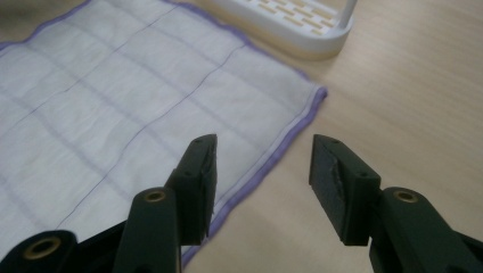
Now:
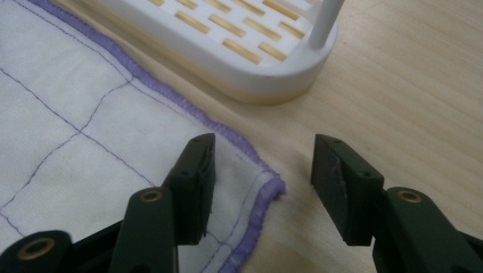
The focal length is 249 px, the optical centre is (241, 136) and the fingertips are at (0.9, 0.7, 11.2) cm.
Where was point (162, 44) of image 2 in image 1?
[259, 27]
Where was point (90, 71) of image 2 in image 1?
[222, 41]
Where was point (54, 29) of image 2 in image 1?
[201, 22]
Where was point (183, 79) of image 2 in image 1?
[270, 47]
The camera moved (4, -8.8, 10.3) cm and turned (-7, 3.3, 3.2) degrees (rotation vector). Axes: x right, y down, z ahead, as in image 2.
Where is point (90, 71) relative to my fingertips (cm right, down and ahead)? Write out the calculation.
Same point in image 1: (222, 41)
Lens distortion: small
Corrected for the turn = (222, 41) rotated by (7, -3.3, -3.2) degrees = (199, 5)
Disparity in x = 199 - 90 = 109 px
Pixels from centre = 199 - 241 = -42 px
Depth = (focal length * move right - pixels from centre * move ahead) / disparity = (249 * 4 - (-42) * 10.3) / 109 = (996 - (-432.6)) / 109 = 1428.6 / 109 = 13.1 cm
Right of the camera = (x - centre x) * depth / focal length = (90 - 241) * 13.1 / 249 = -7.9 cm
Down from the camera = (y - centre y) * depth / focal length = (71 - 136) * 13.1 / 249 = -3.4 cm
Offset = (right, down, depth) - fingertips = (-7.9, -3.4, 13.1) - (0.9, 0.7, 11.2) = (-8.8, -4.1, 1.9) cm
Between the fingers? no
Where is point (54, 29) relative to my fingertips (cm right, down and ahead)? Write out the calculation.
Same point in image 1: (201, 22)
Lens distortion: small
Corrected for the turn = (201, 22) rotated by (7, -3.3, -3.2) degrees = (175, -16)
Disparity in x = 175 - 54 = 121 px
Pixels from centre = 175 - 241 = -66 px
Depth = (focal length * move right - pixels from centre * move ahead) / disparity = (249 * 4 - (-66) * 10.3) / 121 = (996 - (-679.8)) / 121 = 1675.8 / 121 = 13.8 cm
Right of the camera: about -10.5 cm
Down from the camera: about -6.1 cm
Offset = (right, down, depth) - fingertips = (-10.5, -6.1, 13.8) - (0.9, 0.7, 11.2) = (-11.4, -6.8, 2.6) cm
Between the fingers? no
